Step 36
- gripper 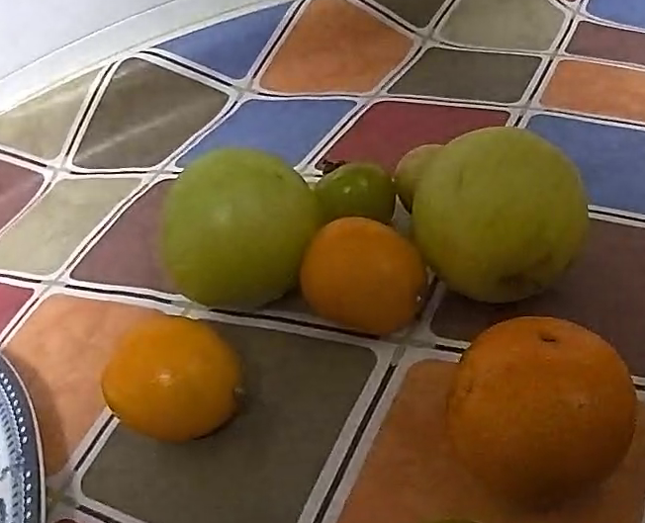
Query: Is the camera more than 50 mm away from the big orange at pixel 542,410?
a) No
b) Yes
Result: b) Yes
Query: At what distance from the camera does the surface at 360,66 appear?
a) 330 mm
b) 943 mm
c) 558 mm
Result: a) 330 mm
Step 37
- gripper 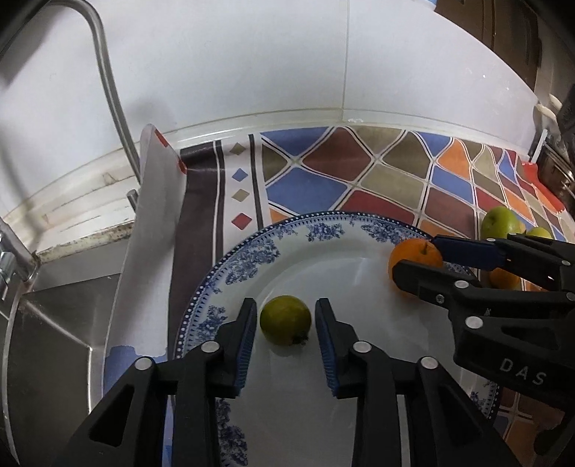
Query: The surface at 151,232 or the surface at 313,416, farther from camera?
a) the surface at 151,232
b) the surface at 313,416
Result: a) the surface at 151,232
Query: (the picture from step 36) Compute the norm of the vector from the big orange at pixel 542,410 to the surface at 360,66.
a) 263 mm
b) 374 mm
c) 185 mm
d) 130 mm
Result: a) 263 mm
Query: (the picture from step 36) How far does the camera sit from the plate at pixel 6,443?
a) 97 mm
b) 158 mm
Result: b) 158 mm
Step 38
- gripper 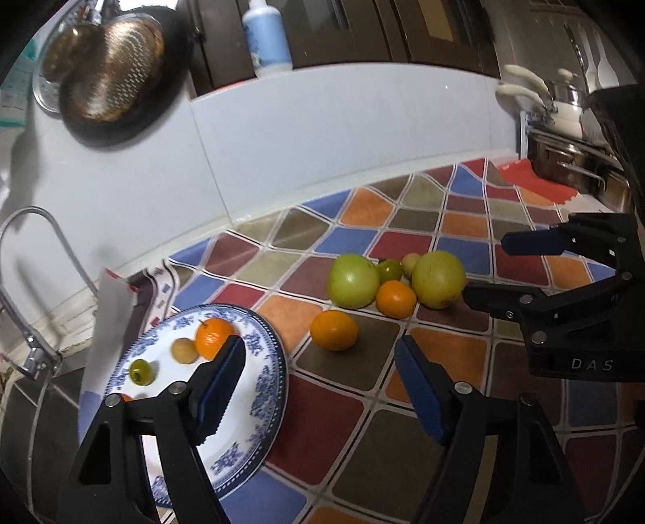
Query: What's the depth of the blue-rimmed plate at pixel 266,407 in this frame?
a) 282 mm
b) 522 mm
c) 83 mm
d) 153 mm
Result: d) 153 mm
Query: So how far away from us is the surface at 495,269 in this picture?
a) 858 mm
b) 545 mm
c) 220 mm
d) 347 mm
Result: c) 220 mm
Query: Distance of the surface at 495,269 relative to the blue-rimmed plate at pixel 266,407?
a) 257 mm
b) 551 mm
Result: a) 257 mm
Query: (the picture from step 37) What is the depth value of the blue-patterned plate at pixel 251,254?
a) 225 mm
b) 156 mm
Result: b) 156 mm
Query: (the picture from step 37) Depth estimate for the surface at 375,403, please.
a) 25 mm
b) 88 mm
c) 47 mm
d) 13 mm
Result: c) 47 mm
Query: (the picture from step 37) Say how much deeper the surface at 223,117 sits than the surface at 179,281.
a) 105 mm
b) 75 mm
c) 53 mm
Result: b) 75 mm
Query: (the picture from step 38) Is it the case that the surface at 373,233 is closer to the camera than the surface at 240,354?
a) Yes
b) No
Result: b) No
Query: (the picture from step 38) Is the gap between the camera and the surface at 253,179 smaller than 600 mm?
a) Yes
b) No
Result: a) Yes
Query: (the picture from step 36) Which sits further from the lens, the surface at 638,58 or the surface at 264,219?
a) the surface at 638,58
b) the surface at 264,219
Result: a) the surface at 638,58
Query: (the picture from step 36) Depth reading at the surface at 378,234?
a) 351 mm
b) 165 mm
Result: b) 165 mm
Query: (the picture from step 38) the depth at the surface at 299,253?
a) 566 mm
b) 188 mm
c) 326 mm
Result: c) 326 mm
